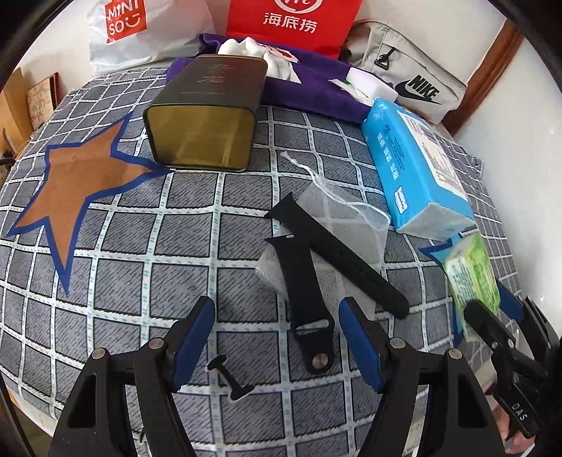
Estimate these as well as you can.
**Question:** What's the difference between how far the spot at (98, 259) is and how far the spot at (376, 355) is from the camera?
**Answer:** 43 mm

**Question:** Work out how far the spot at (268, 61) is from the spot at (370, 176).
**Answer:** 189 mm

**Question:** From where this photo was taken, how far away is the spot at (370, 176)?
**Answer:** 202 mm

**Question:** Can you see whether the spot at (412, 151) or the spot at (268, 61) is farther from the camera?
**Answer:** The spot at (268, 61)

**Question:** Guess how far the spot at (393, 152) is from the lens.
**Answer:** 177 mm

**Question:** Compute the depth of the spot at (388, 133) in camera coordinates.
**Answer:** 181 mm

